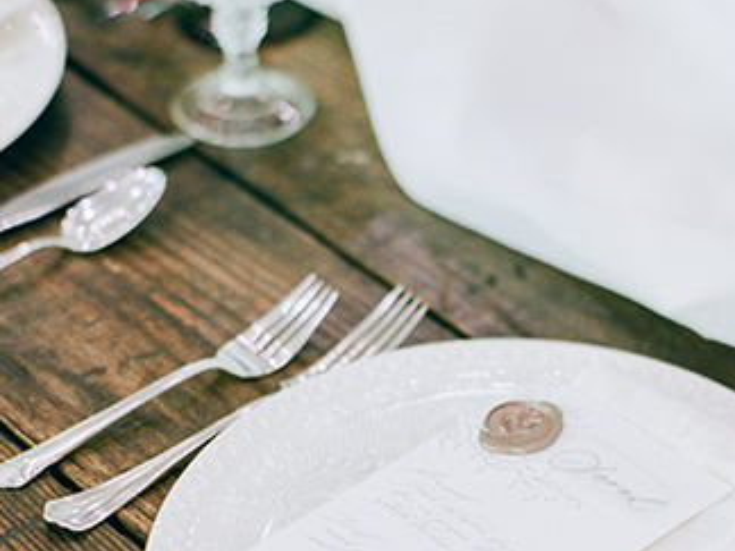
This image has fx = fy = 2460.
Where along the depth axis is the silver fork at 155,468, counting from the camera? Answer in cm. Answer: 98.0 cm from the camera.
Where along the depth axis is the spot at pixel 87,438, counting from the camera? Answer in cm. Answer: 99.8 cm from the camera.
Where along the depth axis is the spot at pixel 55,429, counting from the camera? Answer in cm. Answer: 100.7 cm from the camera.
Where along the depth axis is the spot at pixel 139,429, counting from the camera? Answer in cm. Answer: 100.6 cm from the camera.
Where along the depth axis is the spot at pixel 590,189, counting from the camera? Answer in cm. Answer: 114.4 cm from the camera.
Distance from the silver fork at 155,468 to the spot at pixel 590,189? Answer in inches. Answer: Looks like 10.8 in.
